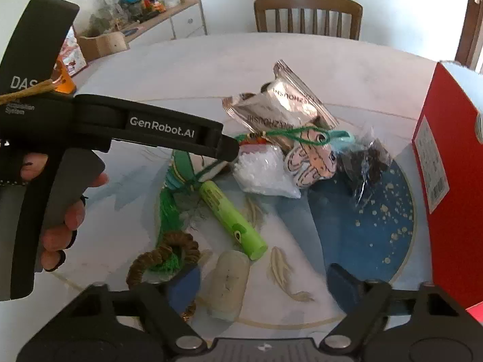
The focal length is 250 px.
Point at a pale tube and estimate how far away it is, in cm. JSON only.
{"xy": [229, 286], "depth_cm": 17.2}
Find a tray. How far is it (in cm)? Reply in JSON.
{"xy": [361, 225], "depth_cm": 20.4}
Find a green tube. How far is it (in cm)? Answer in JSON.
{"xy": [232, 215], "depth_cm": 20.1}
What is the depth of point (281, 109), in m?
0.227
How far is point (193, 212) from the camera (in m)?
0.224
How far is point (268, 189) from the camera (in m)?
0.215
